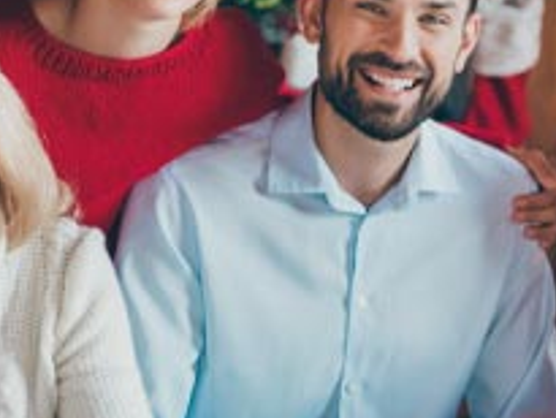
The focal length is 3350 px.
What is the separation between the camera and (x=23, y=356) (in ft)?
11.1

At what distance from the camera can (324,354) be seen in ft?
12.2

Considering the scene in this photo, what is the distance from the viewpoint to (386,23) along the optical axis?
3573mm

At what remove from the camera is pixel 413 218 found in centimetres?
370

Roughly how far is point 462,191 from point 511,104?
171 cm

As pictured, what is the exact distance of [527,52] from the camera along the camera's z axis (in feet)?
19.2

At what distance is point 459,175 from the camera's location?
3.75 m

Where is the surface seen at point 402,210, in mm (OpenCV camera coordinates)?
(138, 2, 3695)

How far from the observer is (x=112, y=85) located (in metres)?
4.00

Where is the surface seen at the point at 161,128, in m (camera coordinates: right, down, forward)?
(-0.14, -0.10, 4.01)

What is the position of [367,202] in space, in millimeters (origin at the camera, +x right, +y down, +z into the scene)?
(99, -7, 3706)

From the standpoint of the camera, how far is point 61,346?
3374 mm

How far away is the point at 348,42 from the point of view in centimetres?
360
